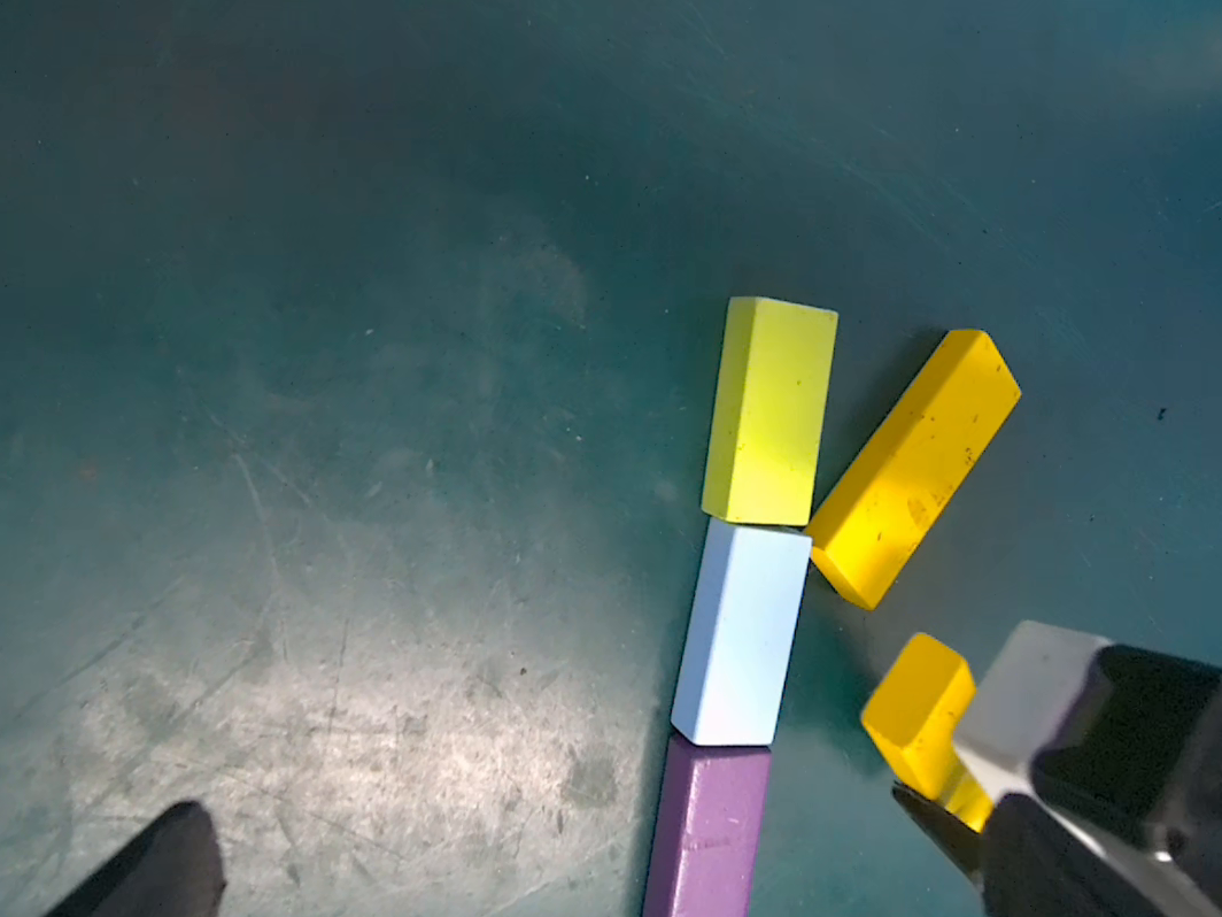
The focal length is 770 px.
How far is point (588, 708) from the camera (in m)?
0.22
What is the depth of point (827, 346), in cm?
22.0
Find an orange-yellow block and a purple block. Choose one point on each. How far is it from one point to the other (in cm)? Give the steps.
Orange-yellow block: at (884, 503), depth ≈ 23.7 cm
Purple block: at (717, 777), depth ≈ 22.2 cm
Difference in the image plane ≈ 8.9 cm
Depth difference = 23.7 - 22.2 = 1.5 cm
Total distance = sqrt(difference in the image plane^2 + depth difference^2) = sqrt(8.9^2 + 1.5^2) = 9.0 cm
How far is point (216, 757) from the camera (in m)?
0.18
